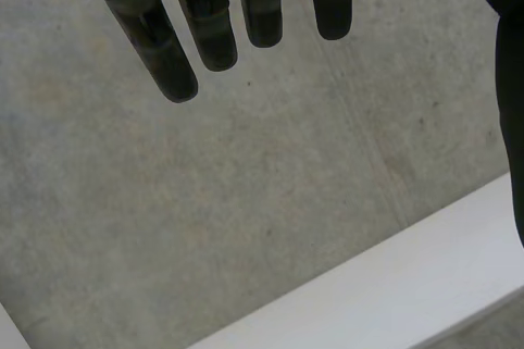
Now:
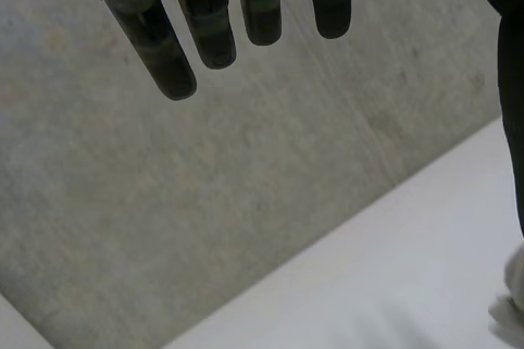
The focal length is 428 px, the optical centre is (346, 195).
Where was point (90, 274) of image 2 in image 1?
[88, 282]
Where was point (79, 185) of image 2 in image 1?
[94, 190]
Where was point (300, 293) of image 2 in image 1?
[304, 322]
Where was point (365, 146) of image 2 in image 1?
[379, 185]
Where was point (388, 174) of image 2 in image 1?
[398, 215]
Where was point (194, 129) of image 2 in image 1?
[216, 149]
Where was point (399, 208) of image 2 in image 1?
[408, 248]
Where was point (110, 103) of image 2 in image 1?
[139, 114]
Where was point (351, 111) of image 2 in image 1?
[369, 150]
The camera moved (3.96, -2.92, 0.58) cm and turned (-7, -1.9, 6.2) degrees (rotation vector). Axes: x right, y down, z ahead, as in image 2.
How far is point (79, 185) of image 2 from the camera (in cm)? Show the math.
Match in image 1: (94, 190)
Lens distortion: small
With the camera's turn undone = (94, 190) rotated by (7, 1.9, -6.2) degrees = (110, 164)
Disparity in x = 110 - 79 = 31 px
Pixels from centre = 110 - 346 = -236 px
Depth = (focal length * move right - pixels from centre * move ahead) / disparity = (428 * 3.96 - (-236) * 0.58) / 31 = (1694.88 - (-136.88)) / 31 = 1831.76 / 31 = 59.1 cm
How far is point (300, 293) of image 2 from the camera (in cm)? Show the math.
Match in image 1: (304, 322)
Lens distortion: small
With the camera's turn undone = (304, 322) rotated by (7, 1.9, -6.2) degrees = (330, 270)
Disparity in x = 330 - 300 = 30 px
Pixels from centre = 330 - 346 = -16 px
Depth = (focal length * move right - pixels from centre * move ahead) / disparity = (428 * 3.96 - (-16) * 0.58) / 30 = (1694.88 - (-9.28)) / 30 = 1704.16 / 30 = 56.8 cm
